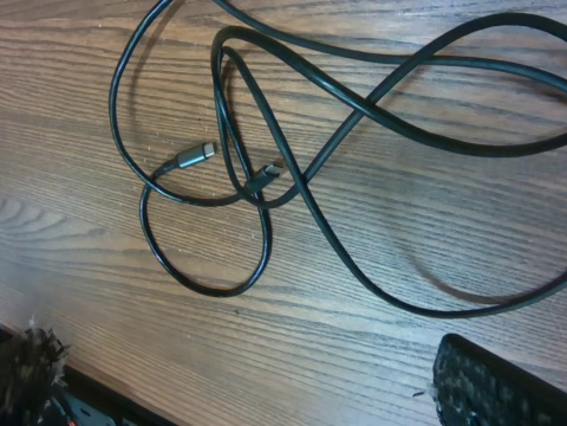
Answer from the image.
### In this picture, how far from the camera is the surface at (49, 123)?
The surface at (49, 123) sits about 30.2 cm away.

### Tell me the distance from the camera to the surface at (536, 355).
I'd estimate 21.3 cm.

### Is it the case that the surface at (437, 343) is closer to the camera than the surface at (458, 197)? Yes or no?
No.

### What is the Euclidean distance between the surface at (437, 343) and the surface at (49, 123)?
My estimate is 33.1 cm.

